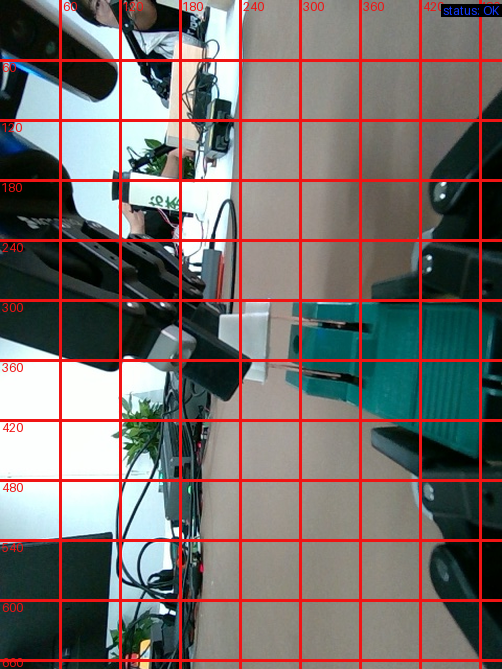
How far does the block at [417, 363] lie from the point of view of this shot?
Around 13.3 cm.

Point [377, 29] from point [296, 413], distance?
Around 25.5 cm.

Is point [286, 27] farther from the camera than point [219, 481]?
No.

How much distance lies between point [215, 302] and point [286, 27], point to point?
Around 38.2 cm.

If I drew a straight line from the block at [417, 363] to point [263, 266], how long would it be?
Around 30.6 cm.

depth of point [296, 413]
Around 31.3 cm.

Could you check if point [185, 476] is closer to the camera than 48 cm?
No.

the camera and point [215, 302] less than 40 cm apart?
No.

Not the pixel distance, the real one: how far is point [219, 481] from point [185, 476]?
Around 18.4 cm.

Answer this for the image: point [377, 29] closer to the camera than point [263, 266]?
Yes.

